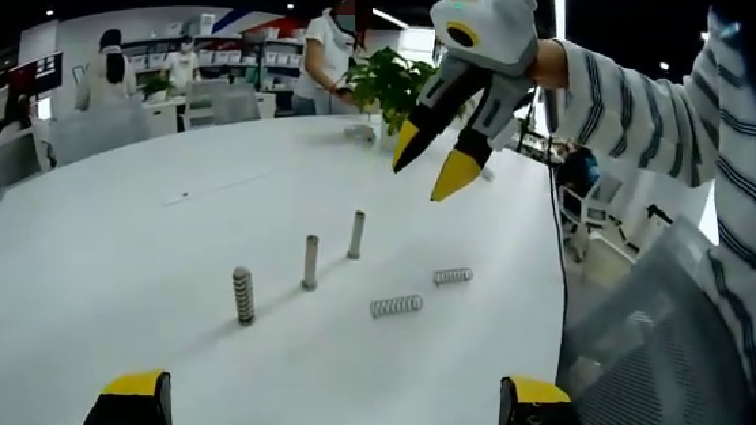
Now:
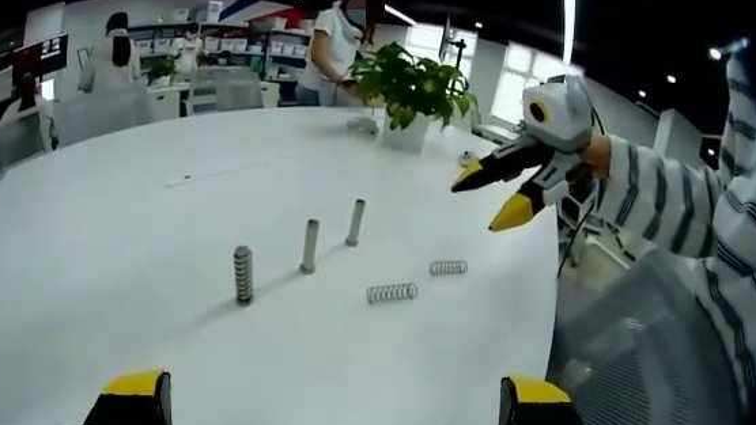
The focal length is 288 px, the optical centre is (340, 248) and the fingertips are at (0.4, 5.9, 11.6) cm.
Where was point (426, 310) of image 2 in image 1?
[431, 322]
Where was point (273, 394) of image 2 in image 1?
[278, 414]
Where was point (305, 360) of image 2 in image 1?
[309, 379]
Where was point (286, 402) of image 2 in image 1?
[290, 421]
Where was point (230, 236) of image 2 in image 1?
[229, 255]
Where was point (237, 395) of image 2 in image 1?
[241, 415]
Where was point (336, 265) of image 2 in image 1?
[338, 279]
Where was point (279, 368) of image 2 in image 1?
[283, 388]
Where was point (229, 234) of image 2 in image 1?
[228, 252]
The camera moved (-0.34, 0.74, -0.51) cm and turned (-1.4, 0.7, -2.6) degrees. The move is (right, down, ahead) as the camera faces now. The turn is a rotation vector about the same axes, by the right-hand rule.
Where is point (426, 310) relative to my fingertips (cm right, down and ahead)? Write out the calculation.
Match in image 1: (431, 322)
Lens distortion: small
With the camera's turn undone = (431, 322) rotated by (1.4, -0.7, 2.6) degrees = (423, 318)
Shift in y = 318 - 310 = 8 px, too small to triangulate
Depth by eye ≈ 28.0 cm
Right of the camera ≈ 8.8 cm
Down from the camera ≈ 6.4 cm
From the fingertips = (right, down, depth) - fingertips = (8.8, 6.4, 28.0) - (0.4, 5.9, 11.6) = (8.4, 0.5, 16.4) cm
Is that point where the fingertips would close? no
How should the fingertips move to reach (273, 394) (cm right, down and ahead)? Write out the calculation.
Match in image 1: (278, 414)
Lens distortion: too large to triangulate
Depth by eye ≈ 18.3 cm
Right of the camera ≈ -4.7 cm
Down from the camera ≈ 10.5 cm
From the fingertips = (right, down, depth) - fingertips = (-4.7, 10.5, 18.3) - (0.4, 5.9, 11.6) = (-5.1, 4.6, 6.7) cm
Is that point where the fingertips would close? no
